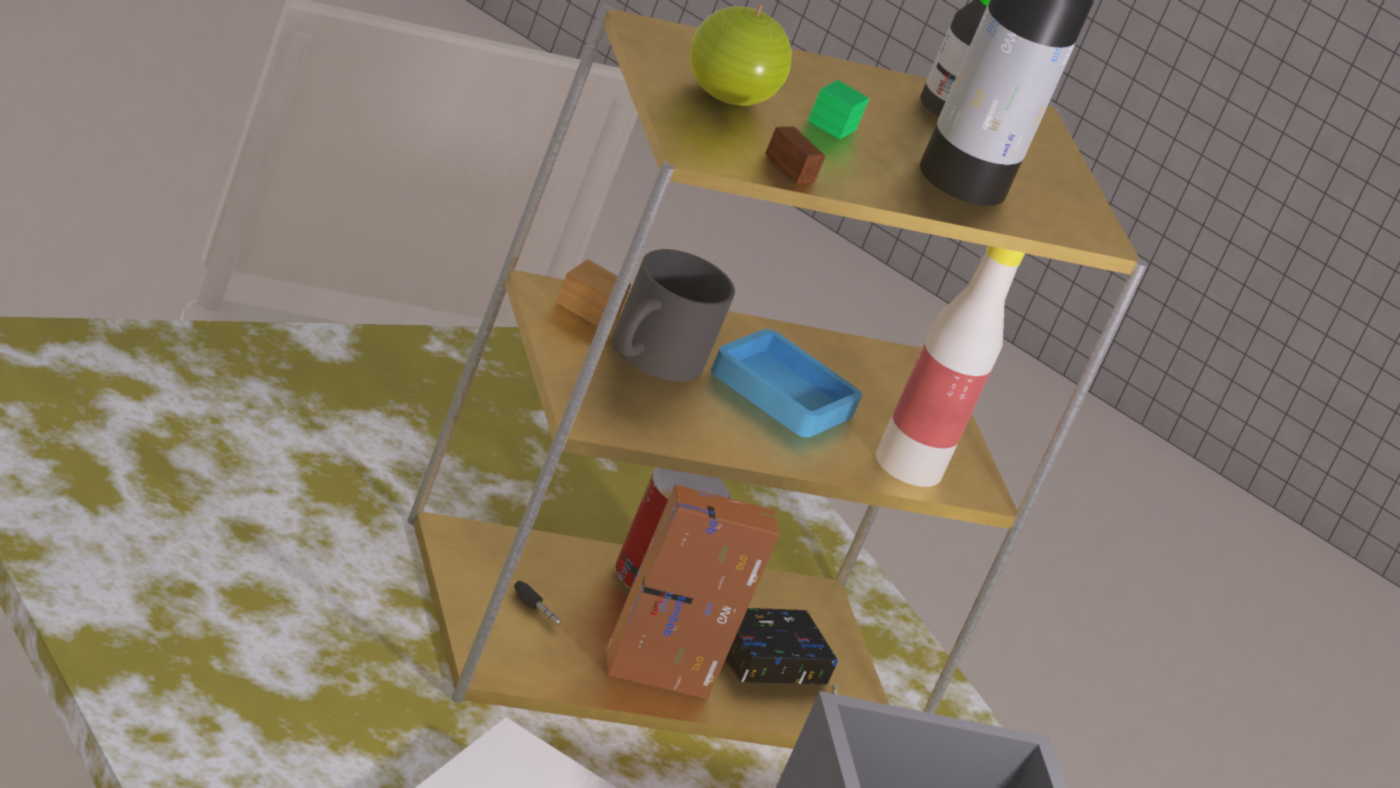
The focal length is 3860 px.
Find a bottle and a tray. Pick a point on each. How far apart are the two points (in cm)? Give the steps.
Bottle: at (949, 375), depth ≈ 318.4 cm
Tray: at (786, 382), depth ≈ 330.3 cm
Offset in the image plane ≈ 13.2 cm
Depth offset = 330.3 − 318.4 = 11.9 cm
Total distance = √(offset in the image plane² + depth offset²) = √(13.2² + 11.9²) = 17.8 cm
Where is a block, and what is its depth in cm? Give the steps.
Pixel: (588, 291)
Edges: (574, 313), (600, 267)
Apparent size = √((600 − 574)² + (313 − 267)²) = 53 px
Physical size ≈ 4.6 cm
Depth = focal length × physical size / apparent size = 3860 × 4.6 / 53 = 335.0 cm
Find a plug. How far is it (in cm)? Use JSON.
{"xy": [535, 601], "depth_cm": 336.2}
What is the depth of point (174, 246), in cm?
534.8
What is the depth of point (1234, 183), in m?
5.706
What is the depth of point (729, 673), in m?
3.389
